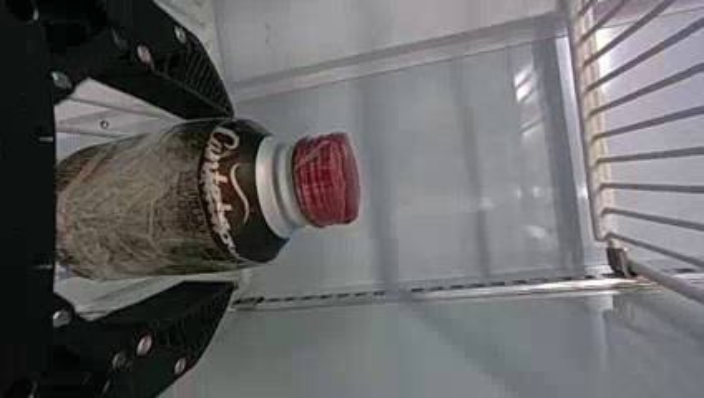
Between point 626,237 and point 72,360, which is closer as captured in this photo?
point 72,360

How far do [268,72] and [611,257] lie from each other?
11.66 inches

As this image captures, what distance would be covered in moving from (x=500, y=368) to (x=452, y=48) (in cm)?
23.0

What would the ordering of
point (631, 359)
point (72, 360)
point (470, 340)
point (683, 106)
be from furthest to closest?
1. point (683, 106)
2. point (470, 340)
3. point (631, 359)
4. point (72, 360)

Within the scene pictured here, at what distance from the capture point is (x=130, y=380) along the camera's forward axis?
0.106 m

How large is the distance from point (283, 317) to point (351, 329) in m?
0.064

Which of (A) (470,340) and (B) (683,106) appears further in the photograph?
(B) (683,106)

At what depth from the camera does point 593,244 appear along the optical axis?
0.263 m

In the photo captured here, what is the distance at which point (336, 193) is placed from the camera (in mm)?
142

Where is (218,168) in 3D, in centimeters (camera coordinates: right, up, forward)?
(-5.5, 1.2, 14.3)

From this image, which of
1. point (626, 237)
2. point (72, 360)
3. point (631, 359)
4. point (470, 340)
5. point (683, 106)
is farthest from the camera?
point (683, 106)

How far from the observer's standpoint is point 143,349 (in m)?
0.111

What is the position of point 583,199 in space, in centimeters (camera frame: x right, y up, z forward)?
(16.8, -0.2, 26.7)

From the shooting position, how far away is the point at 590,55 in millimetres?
240

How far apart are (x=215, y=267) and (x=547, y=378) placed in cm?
14.5

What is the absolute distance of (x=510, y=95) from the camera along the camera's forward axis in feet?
0.915

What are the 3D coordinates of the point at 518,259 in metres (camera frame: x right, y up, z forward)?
(0.128, -0.049, 0.285)

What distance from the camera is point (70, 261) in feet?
0.527

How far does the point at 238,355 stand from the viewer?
0.665ft

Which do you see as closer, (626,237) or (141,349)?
(141,349)

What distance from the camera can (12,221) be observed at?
7.6 cm

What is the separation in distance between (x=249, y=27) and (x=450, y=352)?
11.51 inches

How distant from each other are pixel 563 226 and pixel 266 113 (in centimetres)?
25.9
